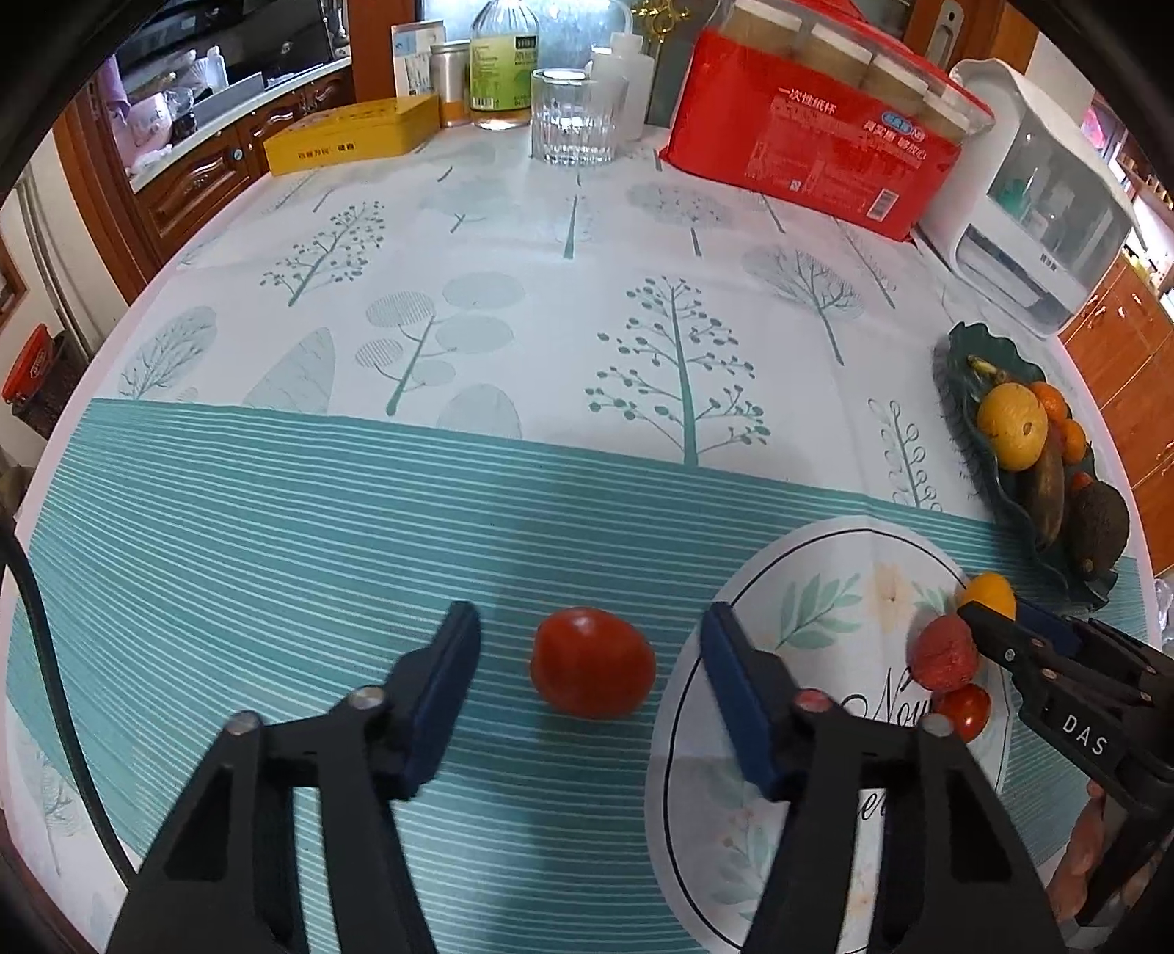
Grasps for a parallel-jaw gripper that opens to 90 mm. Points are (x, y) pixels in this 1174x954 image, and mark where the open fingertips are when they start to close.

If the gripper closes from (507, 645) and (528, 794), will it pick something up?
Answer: No

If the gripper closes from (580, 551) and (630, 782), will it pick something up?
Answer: Yes

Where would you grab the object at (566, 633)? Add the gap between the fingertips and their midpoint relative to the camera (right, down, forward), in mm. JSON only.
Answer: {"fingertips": [[528, 597], [649, 735]], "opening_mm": 59, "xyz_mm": [1, 53, 134]}

